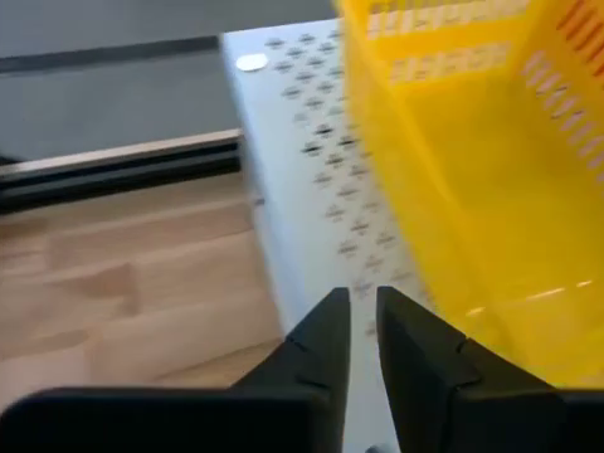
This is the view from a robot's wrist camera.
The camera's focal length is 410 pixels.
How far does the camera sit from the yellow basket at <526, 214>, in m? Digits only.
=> 0.175
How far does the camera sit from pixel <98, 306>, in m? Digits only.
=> 0.276
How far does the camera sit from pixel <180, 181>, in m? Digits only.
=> 0.318
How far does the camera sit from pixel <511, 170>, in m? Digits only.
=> 0.183
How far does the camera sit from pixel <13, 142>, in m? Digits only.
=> 1.311
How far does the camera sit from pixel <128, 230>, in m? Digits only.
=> 0.300
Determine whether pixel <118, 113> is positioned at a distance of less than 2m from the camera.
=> yes
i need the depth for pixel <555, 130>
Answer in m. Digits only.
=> 0.191
